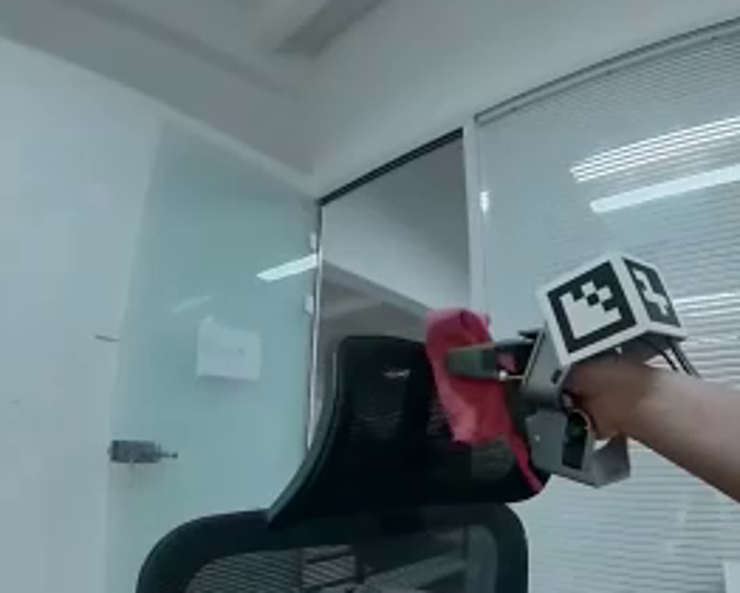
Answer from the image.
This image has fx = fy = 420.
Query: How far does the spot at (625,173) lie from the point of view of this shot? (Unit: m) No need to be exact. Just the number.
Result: 1.2
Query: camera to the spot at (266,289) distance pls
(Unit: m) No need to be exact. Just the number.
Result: 1.9
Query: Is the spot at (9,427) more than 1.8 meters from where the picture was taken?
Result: No
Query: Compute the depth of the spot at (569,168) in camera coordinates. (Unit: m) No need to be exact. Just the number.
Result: 1.4
